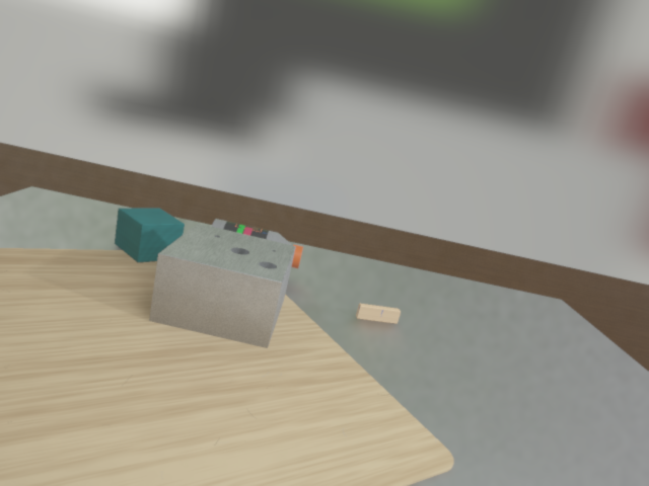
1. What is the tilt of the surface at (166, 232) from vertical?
0 deg
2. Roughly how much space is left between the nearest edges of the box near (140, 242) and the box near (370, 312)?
231 mm
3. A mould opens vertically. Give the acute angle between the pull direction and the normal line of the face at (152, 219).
1 deg
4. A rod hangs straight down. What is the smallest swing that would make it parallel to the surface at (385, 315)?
1 deg
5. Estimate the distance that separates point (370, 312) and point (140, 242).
279 mm
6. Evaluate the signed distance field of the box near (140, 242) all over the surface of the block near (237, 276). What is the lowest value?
54 mm
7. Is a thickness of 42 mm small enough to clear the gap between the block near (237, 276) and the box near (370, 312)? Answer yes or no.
Yes
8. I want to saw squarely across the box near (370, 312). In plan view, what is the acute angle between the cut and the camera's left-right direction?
76 deg
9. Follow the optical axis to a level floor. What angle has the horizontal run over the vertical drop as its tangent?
74 deg
